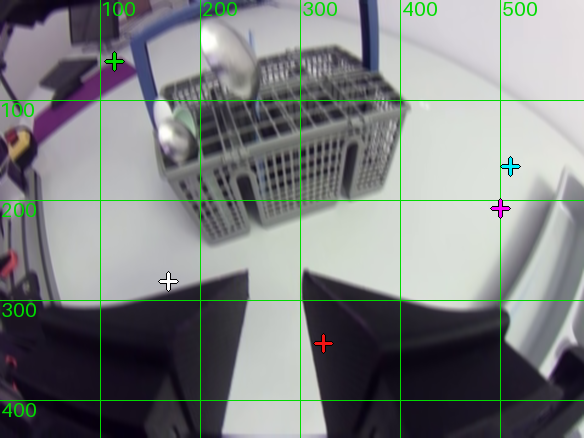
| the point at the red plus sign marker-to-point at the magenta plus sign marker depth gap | 210 mm |
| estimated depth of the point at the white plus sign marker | 267 mm |
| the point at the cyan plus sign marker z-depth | 329 mm |
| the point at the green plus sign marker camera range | 645 mm |
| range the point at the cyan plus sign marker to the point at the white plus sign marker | 499 mm |
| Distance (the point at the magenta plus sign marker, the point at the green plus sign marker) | 1036 mm |
